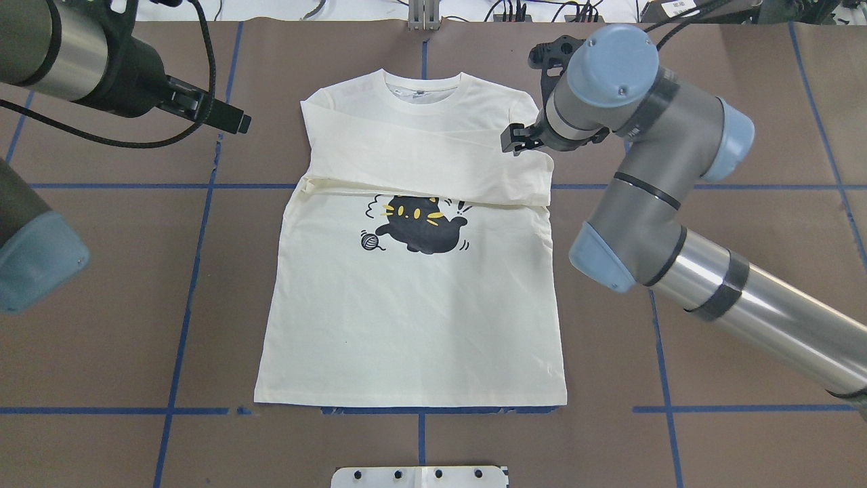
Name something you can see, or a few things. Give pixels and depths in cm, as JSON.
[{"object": "aluminium frame post", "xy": [423, 15], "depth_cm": 99.1}]
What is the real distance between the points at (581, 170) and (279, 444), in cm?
71.7
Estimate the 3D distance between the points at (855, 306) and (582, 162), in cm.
53.0
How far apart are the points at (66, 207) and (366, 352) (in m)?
0.623
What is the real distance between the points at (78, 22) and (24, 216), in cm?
15.5
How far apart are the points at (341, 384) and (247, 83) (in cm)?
64.1
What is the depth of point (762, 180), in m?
0.907
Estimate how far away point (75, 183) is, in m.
0.894
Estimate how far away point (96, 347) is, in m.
0.789
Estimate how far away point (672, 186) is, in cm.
47.7
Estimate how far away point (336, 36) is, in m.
1.026
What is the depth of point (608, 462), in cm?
73.4
